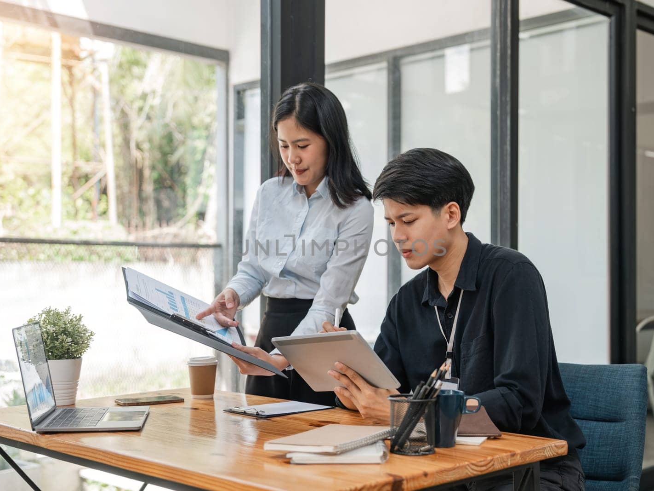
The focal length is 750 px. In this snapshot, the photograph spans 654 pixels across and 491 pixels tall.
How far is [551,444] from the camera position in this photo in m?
1.38

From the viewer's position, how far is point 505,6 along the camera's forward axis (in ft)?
10.7

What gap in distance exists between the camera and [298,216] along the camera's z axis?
2236mm

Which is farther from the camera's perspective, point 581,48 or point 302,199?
point 581,48

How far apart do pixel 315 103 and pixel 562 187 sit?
5.73 ft

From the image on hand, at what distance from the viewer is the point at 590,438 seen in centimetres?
193

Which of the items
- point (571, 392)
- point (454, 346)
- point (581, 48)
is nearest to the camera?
point (454, 346)

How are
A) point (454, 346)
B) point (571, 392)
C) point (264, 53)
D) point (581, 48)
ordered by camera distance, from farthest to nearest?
point (581, 48)
point (264, 53)
point (571, 392)
point (454, 346)

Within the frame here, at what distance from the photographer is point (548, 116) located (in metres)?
3.43

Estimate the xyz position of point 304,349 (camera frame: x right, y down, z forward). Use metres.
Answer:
(-0.05, 0.21, 1.56)

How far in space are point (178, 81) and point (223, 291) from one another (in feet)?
2.10

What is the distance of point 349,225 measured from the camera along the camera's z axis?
7.12 feet

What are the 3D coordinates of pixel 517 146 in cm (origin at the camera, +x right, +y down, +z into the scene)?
(83, -43, 326)

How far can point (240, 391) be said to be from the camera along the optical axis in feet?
8.08

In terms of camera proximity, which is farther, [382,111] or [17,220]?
[382,111]

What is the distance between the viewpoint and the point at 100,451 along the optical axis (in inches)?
51.7

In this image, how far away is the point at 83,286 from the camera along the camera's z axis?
2.10 meters

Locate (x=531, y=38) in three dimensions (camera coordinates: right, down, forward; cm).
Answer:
(92, -93, 338)

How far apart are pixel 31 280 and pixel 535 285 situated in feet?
4.26

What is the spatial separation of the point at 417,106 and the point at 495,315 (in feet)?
4.89

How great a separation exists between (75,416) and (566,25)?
9.42 ft

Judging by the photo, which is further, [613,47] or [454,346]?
[613,47]

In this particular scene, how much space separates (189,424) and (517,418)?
0.67 meters
